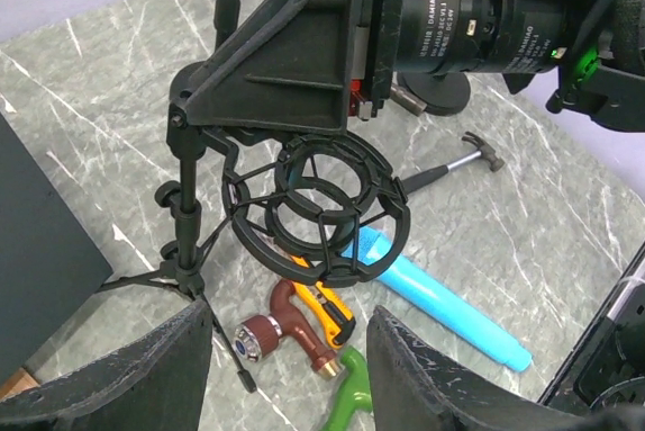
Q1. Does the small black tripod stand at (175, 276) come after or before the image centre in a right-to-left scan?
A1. after

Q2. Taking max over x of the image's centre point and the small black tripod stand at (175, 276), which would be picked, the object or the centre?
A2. the centre

